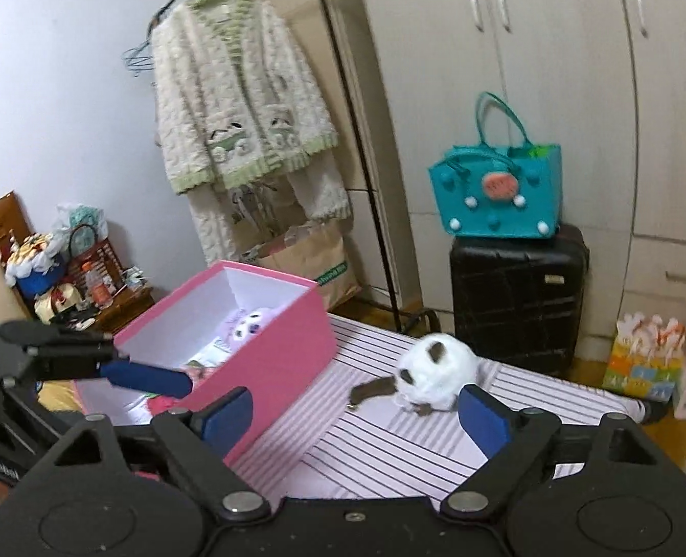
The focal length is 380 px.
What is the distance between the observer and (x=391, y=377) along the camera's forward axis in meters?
0.421

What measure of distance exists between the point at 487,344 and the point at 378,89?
2.856ft

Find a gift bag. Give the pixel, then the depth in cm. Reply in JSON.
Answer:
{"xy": [646, 361], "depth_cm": 83.0}

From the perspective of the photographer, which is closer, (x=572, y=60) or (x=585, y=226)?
(x=572, y=60)

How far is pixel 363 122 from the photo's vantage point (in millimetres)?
1266

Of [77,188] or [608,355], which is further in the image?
[77,188]

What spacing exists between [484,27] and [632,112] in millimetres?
429

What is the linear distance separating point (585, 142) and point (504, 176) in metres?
0.283

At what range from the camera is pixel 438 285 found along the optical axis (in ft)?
4.312

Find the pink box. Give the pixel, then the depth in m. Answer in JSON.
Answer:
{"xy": [278, 361], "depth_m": 0.405}

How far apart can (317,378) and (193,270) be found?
4.866ft

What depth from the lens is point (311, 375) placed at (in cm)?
45.2

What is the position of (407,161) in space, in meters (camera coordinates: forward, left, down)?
(1.124, -0.194, -0.362)

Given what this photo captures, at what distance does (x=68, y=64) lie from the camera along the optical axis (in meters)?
1.057

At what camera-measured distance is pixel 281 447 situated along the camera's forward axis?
37.9 cm

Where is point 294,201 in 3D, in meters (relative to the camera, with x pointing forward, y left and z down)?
(1.589, 0.205, -0.329)

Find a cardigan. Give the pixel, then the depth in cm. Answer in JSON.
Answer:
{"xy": [237, 106], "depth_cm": 104.8}

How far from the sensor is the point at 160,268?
1.633 metres

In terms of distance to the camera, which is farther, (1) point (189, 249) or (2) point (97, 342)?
(1) point (189, 249)

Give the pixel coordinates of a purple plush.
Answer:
(250, 325)

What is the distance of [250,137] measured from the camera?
1.092 meters
